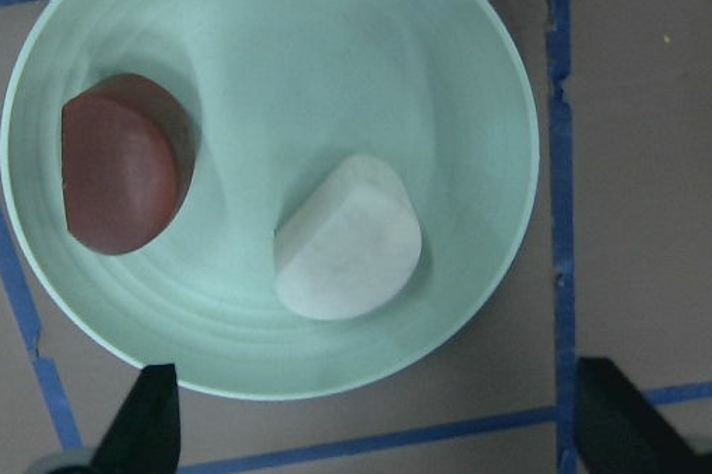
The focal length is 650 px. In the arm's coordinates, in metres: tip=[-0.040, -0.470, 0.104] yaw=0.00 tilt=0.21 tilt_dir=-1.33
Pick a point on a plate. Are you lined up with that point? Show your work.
Plate: at (315, 38)
Spot straight below the gripper: (345, 237)
Error right in the image ≈ -0.008 m
Error up in the image ≈ 0.067 m
Image right, in the arm's axes = (cos(yaw), sin(yaw)) = (cos(0.00), sin(0.00)) = (1.000, 0.000)
Image up, in the arm's axes = (-sin(yaw), cos(yaw)) = (0.000, 1.000)
Move = error right * image right + error up * image up = -0.008 * (1.000, 0.000) + 0.067 * (0.000, 1.000) = (-0.008, 0.067) m
Target = tip + move = (-0.040, -0.470) + (-0.008, 0.067) = (-0.048, -0.403) m
Length of the move = sqrt((-0.008)^2 + 0.067^2) = 0.067 m
Lined up (within 0.02 m)? 0.067 >= 0.02, so no
